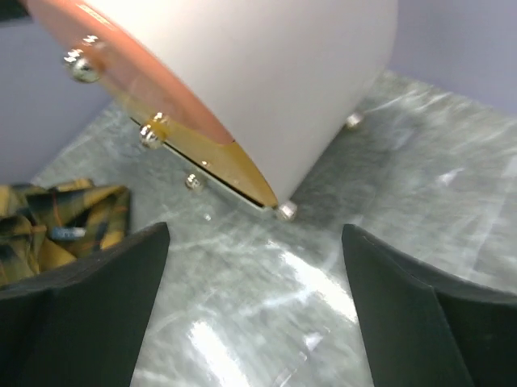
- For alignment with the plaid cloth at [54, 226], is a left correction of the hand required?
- yes
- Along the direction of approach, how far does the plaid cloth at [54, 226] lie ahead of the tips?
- about 13.6 centimetres
